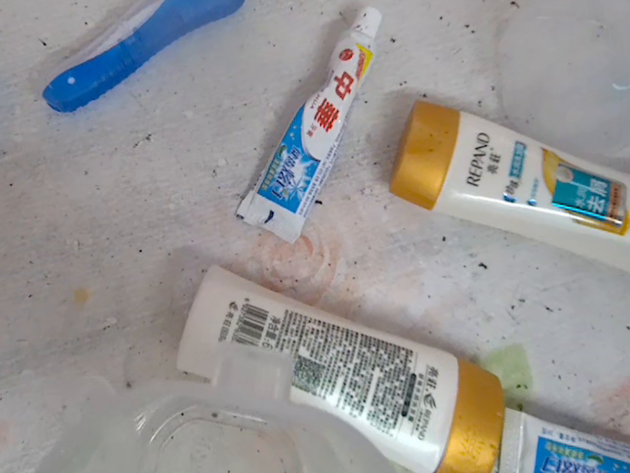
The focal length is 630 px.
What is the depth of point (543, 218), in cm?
24.4
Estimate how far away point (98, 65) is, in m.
0.272
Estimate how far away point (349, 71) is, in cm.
26.4
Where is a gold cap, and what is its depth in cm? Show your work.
Pixel: (425, 156)
Endpoints: (412, 201), (441, 107)
Span in pixels = √((441 − 412)² + (201 − 107)²) = 98 px
Physical span ≈ 3.9 cm
Depth = focal length × physical span ÷ span in pixels = 630 × 3.9 ÷ 98 = 25.1 cm
